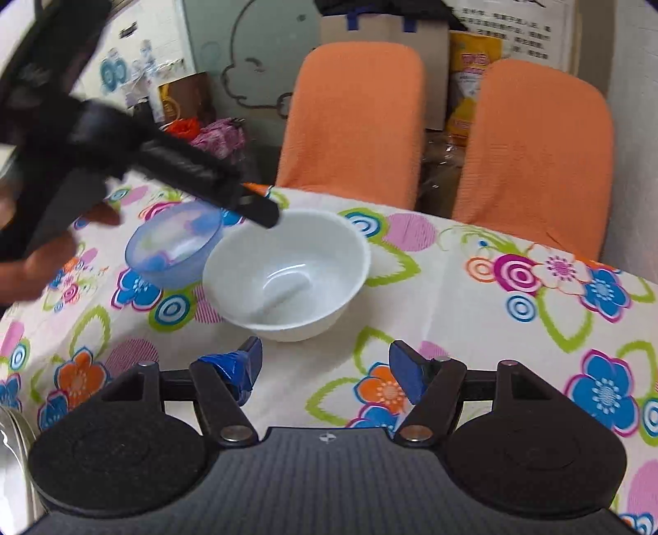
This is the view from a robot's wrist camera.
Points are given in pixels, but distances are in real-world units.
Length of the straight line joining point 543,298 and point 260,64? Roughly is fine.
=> Best guess: 1.47 meters.
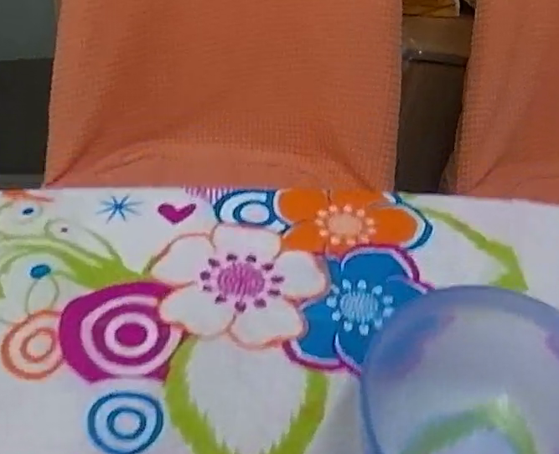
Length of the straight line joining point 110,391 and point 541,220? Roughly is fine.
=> Best guess: 0.23 meters.
